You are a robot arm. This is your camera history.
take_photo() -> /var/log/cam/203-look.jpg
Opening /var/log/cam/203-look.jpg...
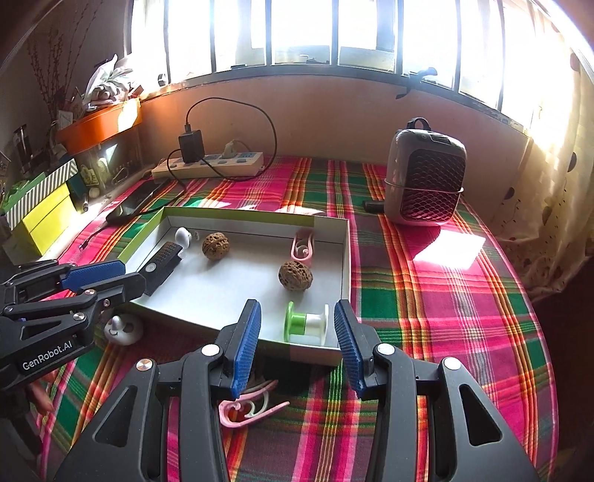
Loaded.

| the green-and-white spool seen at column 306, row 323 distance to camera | 16.0 centimetres |
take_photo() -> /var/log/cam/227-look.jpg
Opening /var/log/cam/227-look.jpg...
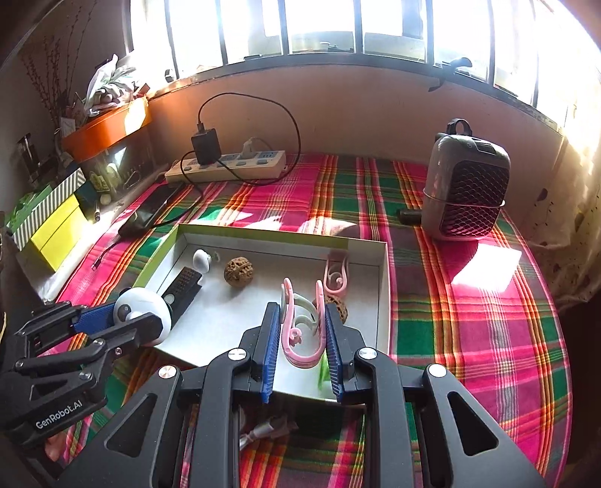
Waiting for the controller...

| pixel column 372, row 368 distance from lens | 6.9 centimetres |
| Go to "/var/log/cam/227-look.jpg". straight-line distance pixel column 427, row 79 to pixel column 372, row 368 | 46.9 centimetres |
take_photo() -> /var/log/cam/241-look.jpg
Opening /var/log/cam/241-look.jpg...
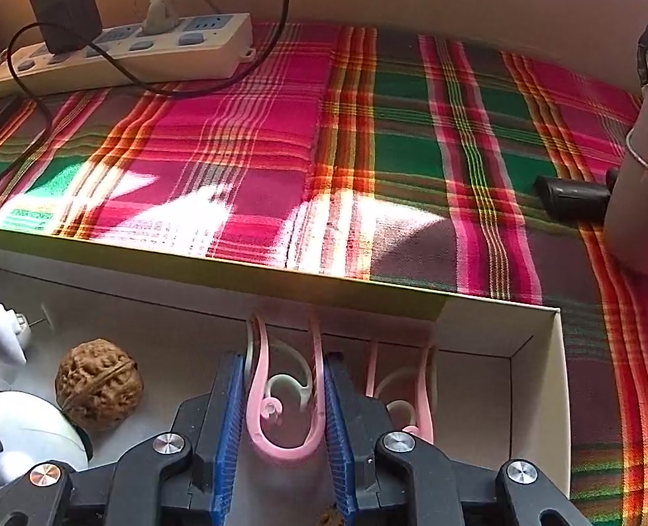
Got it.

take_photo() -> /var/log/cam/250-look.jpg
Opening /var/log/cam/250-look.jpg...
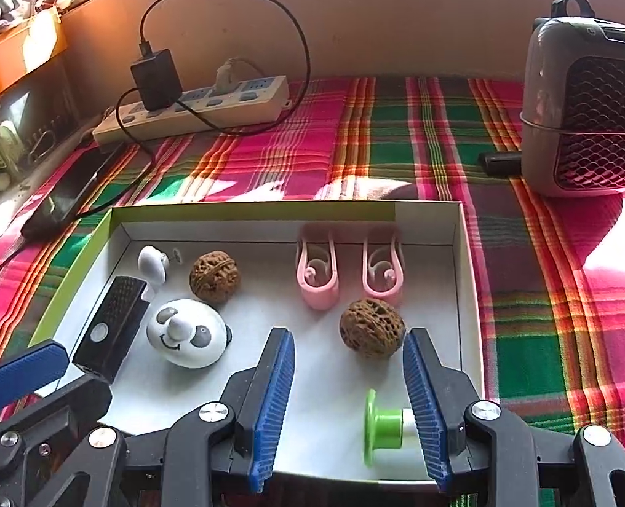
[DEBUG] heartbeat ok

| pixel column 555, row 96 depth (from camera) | 18.0 centimetres |
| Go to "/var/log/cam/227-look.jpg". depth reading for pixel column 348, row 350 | 8.0 centimetres |
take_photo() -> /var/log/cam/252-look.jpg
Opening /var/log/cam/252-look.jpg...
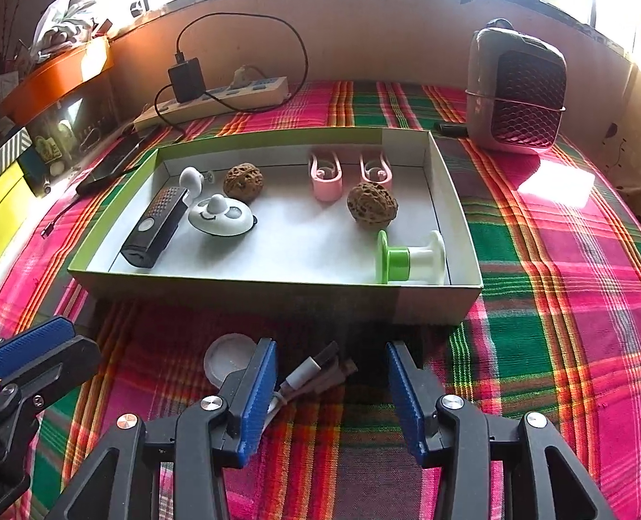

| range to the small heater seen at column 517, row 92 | 19.0 centimetres |
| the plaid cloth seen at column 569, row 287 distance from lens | 14.0 centimetres |
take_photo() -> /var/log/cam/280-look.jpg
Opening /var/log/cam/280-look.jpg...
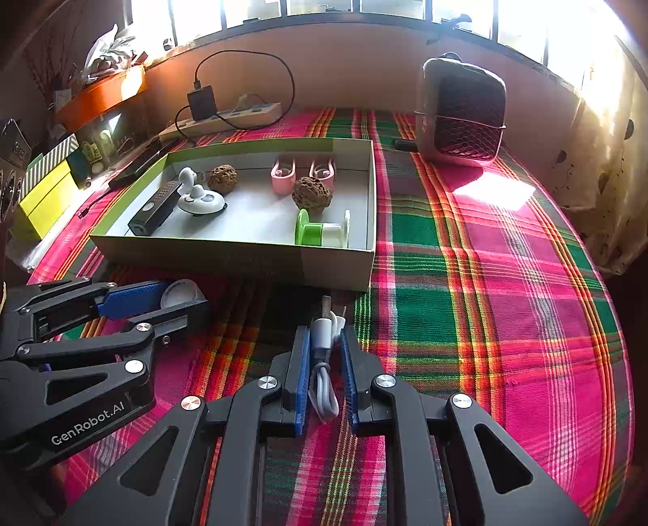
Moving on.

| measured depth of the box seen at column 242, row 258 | 13.5 centimetres |
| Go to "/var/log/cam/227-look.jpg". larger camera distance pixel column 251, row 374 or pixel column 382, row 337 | pixel column 382, row 337 |
